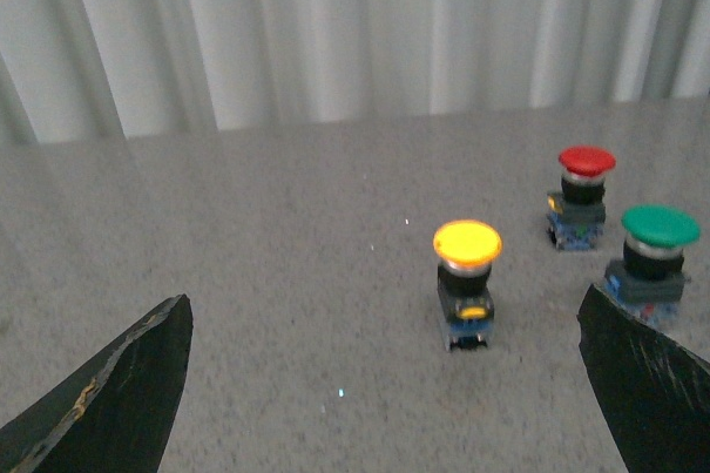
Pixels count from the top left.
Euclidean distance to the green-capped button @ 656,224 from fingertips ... 24.5 centimeters
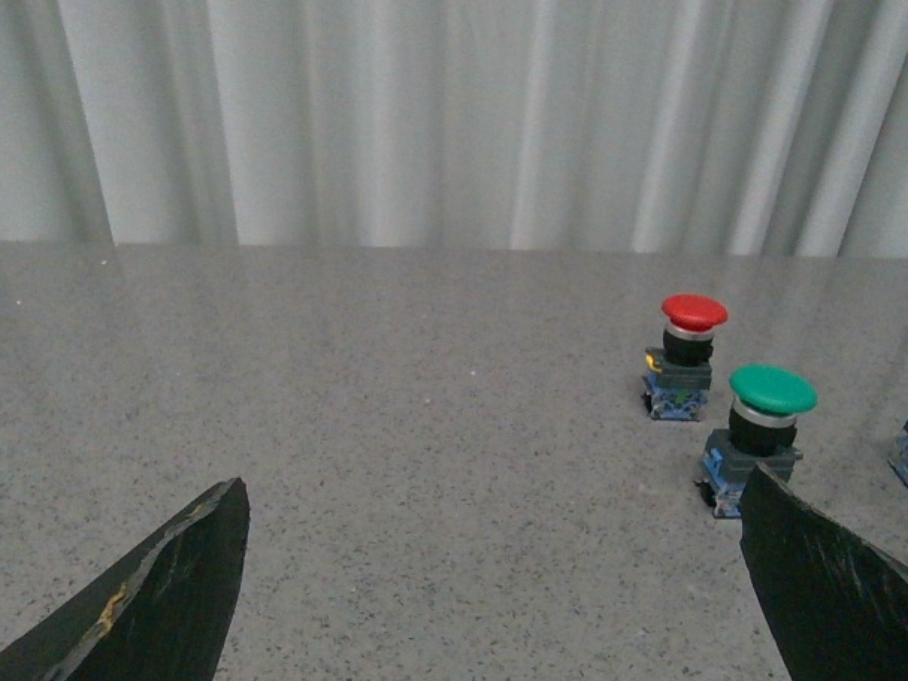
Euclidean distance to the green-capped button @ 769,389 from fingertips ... 24.2 centimeters
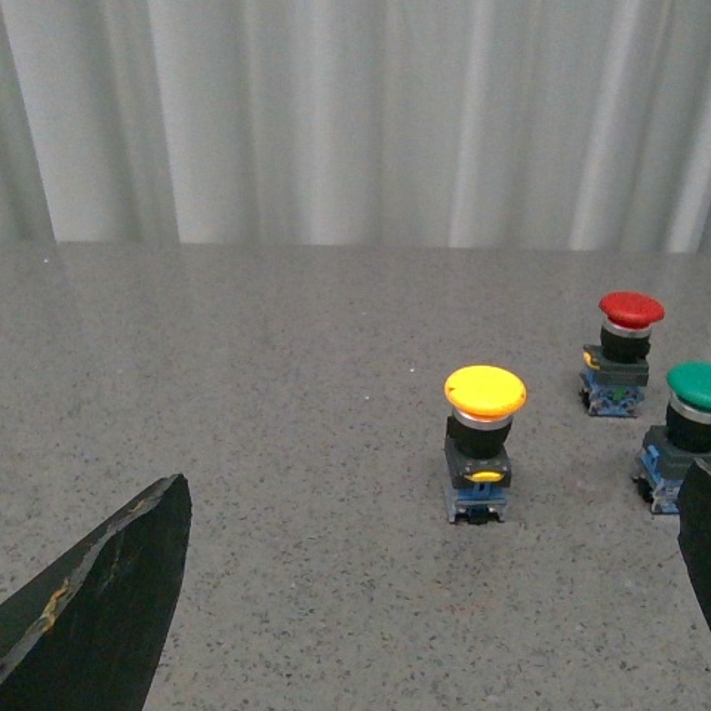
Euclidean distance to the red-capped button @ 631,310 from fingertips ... 30.0 centimeters
